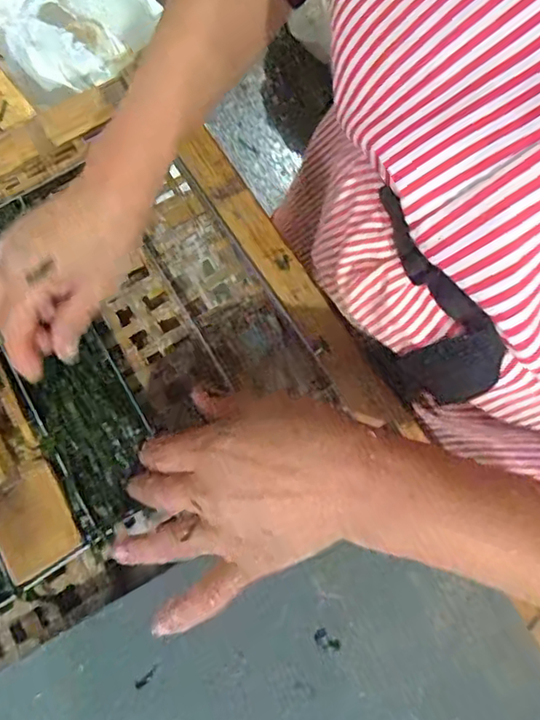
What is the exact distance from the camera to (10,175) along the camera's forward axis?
0.438 meters

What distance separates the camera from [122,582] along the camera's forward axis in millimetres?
414

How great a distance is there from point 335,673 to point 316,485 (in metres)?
0.142

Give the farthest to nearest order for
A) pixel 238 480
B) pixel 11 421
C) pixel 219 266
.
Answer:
pixel 219 266 → pixel 11 421 → pixel 238 480

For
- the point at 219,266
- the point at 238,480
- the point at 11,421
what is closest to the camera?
the point at 238,480

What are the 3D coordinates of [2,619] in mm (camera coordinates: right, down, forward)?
(-174, 158, 405)

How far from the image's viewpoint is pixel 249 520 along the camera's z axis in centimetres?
34.0

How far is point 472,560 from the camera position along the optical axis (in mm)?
322

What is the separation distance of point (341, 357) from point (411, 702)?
0.652 ft

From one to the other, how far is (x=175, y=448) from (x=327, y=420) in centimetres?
8.9

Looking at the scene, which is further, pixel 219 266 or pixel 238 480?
pixel 219 266

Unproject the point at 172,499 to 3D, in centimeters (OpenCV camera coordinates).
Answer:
(-6.0, 7.4, 36.6)

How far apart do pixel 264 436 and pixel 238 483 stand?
1.08 inches

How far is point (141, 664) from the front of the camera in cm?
39.6

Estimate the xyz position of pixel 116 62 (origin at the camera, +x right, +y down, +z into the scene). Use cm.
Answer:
(-18.5, -36.2, 63.2)

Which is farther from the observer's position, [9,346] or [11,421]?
[11,421]

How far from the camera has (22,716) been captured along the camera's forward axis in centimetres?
38.0

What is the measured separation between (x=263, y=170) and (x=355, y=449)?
121.8 cm

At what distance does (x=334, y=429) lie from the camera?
0.337m

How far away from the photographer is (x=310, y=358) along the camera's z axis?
44.7cm

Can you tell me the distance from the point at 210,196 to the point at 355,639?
0.303 meters

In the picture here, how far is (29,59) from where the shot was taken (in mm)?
520
